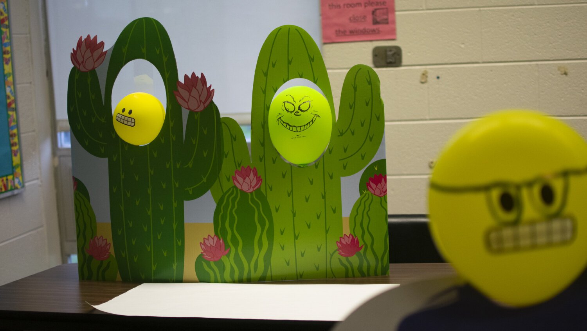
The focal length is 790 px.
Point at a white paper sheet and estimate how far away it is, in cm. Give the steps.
Position in the image: (243, 301)
Edges: (93, 306), (396, 285)
Apparent size = √((396 - 93)² + (306 - 285)²) = 304 px
Actual size ≈ 77.7 cm
Depth = focal length · actual size / apparent size = 790 · 77.7 / 304 = 201.9 cm
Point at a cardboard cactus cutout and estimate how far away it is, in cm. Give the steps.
Position in the image: (218, 170)
Edges: (72, 142), (385, 196)
Apparent size = √((385 - 72)² + (196 - 142)²) = 318 px
Actual size ≈ 88.3 cm
Depth = focal length · actual size / apparent size = 790 · 88.3 / 318 = 219.4 cm
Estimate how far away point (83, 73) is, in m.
2.274
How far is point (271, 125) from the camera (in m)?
2.160
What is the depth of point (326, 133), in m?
2.142
